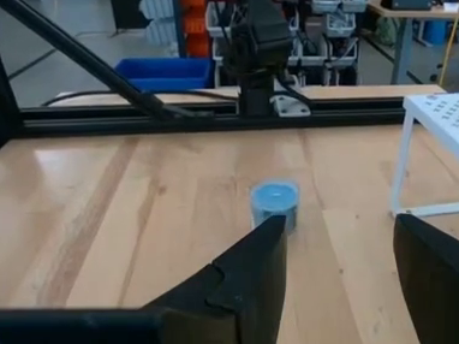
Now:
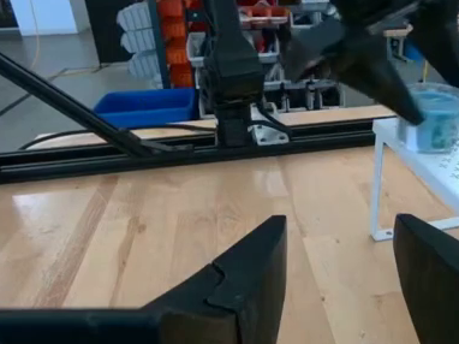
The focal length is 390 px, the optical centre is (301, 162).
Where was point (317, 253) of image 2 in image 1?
[337, 226]
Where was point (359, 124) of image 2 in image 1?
[382, 102]
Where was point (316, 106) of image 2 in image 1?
[332, 84]
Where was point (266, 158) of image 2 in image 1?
[286, 130]
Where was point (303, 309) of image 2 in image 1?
[322, 279]
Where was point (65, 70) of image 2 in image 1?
[81, 33]
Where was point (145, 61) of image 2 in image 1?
[163, 29]
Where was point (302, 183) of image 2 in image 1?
[322, 157]
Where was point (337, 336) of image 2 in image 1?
[355, 307]
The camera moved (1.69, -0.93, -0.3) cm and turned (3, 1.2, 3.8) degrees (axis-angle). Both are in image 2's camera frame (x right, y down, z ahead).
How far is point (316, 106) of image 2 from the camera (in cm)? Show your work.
Same point in image 1: (332, 84)
Lens distortion: small
With the camera's turn undone = (332, 84) rotated by (-3, -1.2, -3.8) degrees = (319, 104)
Parallax in x = 319 - 316 = 3 px, too small to triangulate
Estimated depth ~ 229.3 cm
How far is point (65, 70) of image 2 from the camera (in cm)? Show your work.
Same point in image 1: (81, 33)
Lens distortion: small
With the camera's turn undone = (81, 33) rotated by (-3, -1.2, -3.8) degrees = (66, 69)
Parallax in x = 66 - 65 = 1 px, too small to triangulate
Estimated depth ~ 388.4 cm
